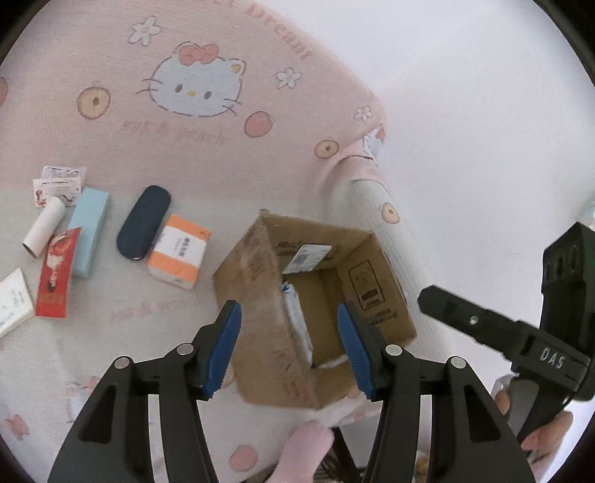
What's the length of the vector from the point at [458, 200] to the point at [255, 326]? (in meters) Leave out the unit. 0.55
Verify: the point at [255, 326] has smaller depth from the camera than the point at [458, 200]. Yes
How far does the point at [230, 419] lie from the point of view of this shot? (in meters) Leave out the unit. 0.28
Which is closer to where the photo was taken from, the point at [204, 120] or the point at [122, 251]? point at [122, 251]
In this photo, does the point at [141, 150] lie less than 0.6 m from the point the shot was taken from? Yes
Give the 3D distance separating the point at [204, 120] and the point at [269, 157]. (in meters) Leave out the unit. 0.19
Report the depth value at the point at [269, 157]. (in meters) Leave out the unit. 0.51
